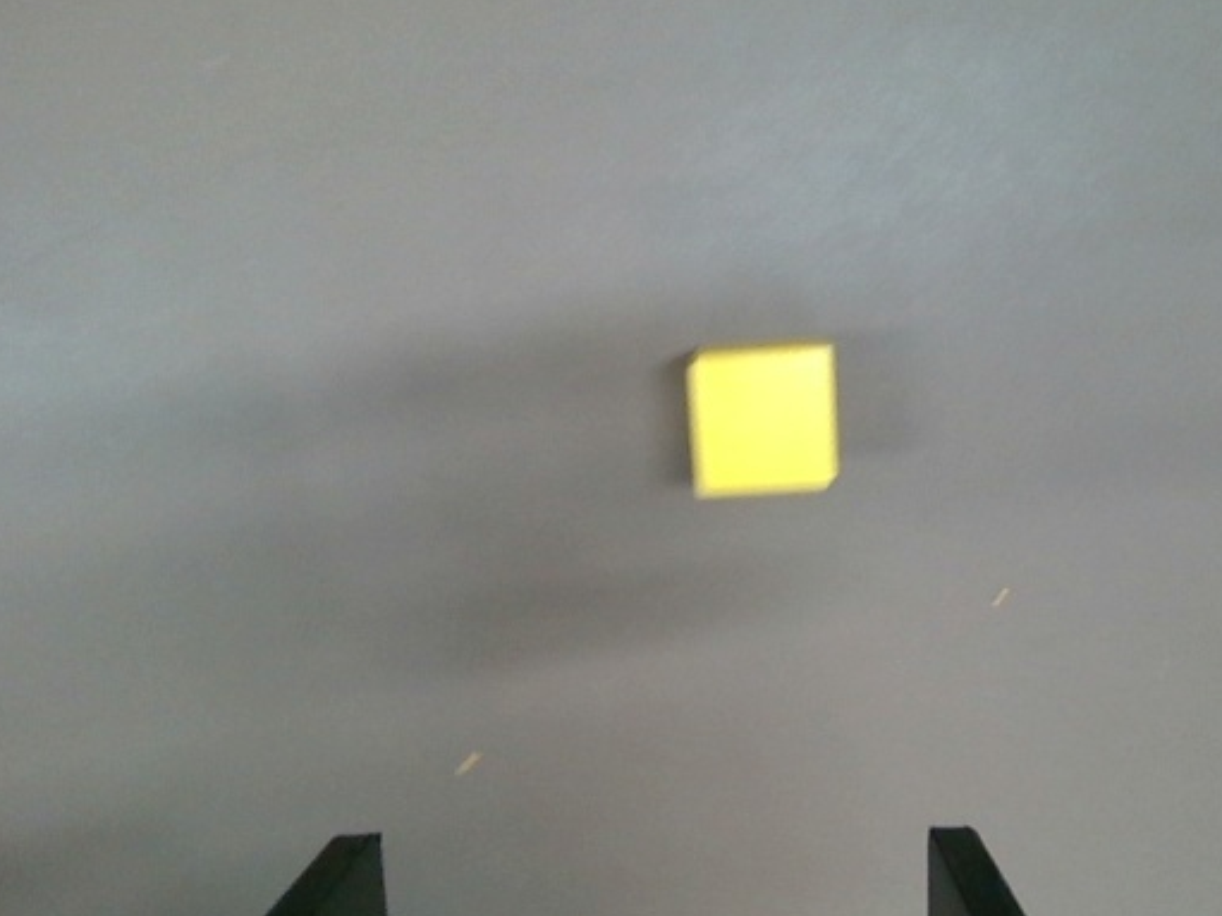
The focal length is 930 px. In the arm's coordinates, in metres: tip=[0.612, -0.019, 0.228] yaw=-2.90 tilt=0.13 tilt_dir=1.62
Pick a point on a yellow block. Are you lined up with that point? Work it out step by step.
Yellow block: pixel (764, 398)
Where the gripper would land: (699, 519)
Error right in the picture ≈ 0.025 m
Error up in the picture ≈ 0.057 m
Picture right, in the arm's axes = (cos(yaw), sin(yaw)) = (cos(-2.90), sin(-2.90)) = (-0.971, -0.239)
Picture up, in the arm's axes = (-sin(yaw), cos(yaw)) = (0.239, -0.971)
Move = error right × picture right + error up × picture up = 0.025 × (-0.971, -0.239) + 0.057 × (0.239, -0.971) = (-0.011, -0.061) m
Goal = tip + move = (0.612, -0.019) + (-0.011, -0.061) = (0.601, -0.080) m
Distance to move = √((-0.011)² + (-0.061)²) = 0.062 m
Lined up (within 0.02 m)? 0.062 ≥ 0.02, so no
